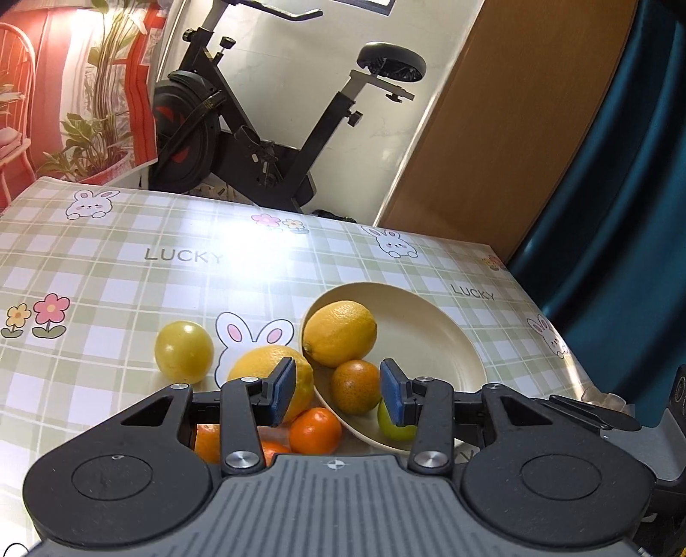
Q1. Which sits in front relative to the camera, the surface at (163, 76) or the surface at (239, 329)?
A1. surface at (239, 329)

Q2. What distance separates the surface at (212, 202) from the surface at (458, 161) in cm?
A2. 47.6

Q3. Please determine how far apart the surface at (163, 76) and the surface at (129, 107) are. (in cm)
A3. 36.4

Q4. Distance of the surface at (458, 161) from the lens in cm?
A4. 58.3

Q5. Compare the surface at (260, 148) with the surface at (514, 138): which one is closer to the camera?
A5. surface at (514, 138)

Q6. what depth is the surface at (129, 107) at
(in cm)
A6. 77.1

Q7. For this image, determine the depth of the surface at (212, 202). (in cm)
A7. 42.2

